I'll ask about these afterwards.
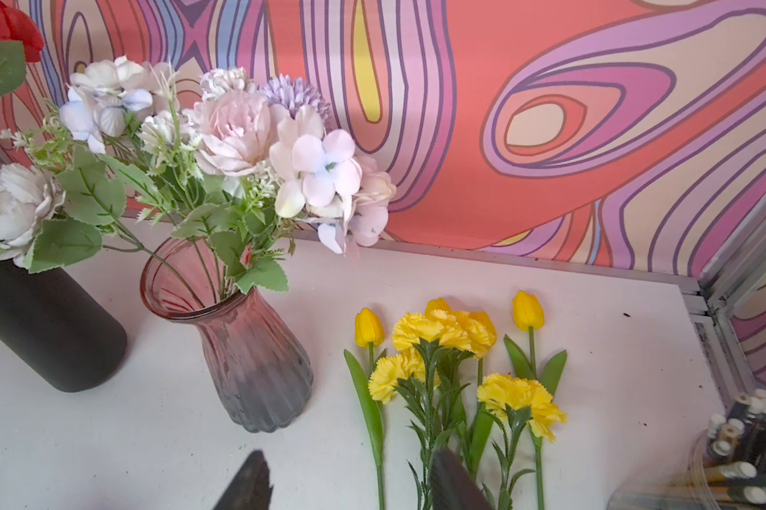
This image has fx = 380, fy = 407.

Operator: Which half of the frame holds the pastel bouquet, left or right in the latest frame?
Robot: Left
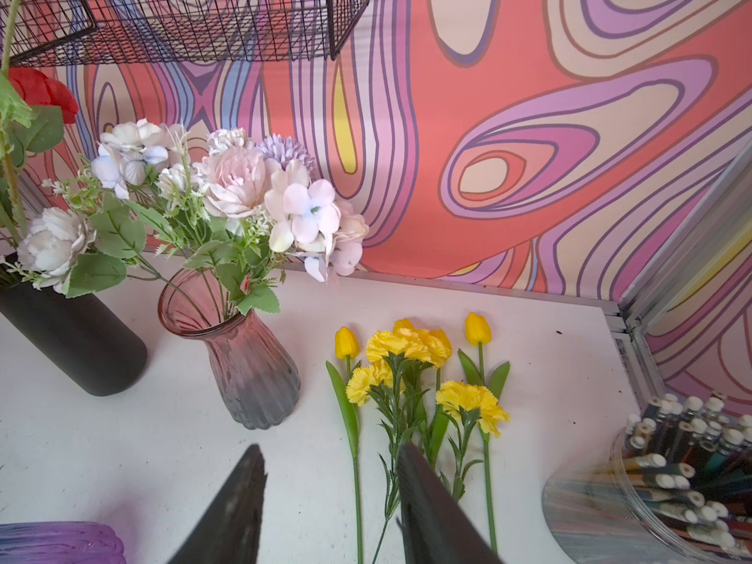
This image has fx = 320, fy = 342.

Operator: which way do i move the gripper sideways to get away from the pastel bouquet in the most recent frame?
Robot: Right
